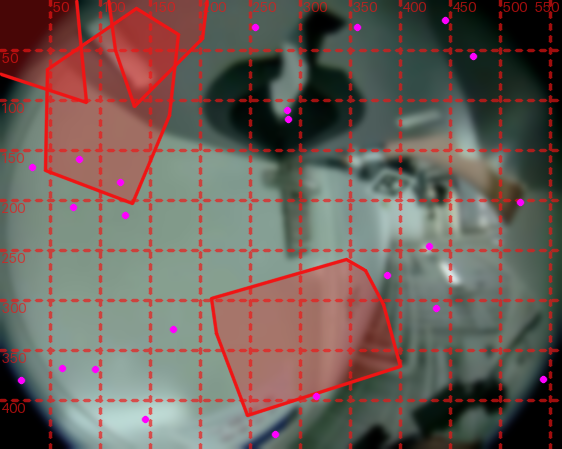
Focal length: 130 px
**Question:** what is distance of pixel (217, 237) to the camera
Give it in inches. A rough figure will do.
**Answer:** 6

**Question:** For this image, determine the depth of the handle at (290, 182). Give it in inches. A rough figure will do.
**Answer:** 7

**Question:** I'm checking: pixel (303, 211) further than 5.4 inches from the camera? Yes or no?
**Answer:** yes

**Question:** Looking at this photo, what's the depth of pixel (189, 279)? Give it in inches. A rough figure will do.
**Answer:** 5

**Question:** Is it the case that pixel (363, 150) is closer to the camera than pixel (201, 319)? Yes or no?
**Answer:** no

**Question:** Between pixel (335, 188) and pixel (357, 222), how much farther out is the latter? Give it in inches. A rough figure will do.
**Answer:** 10

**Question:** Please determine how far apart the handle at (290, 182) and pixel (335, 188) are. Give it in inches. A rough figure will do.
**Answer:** 10

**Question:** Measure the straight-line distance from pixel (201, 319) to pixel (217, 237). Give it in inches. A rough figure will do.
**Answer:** 4

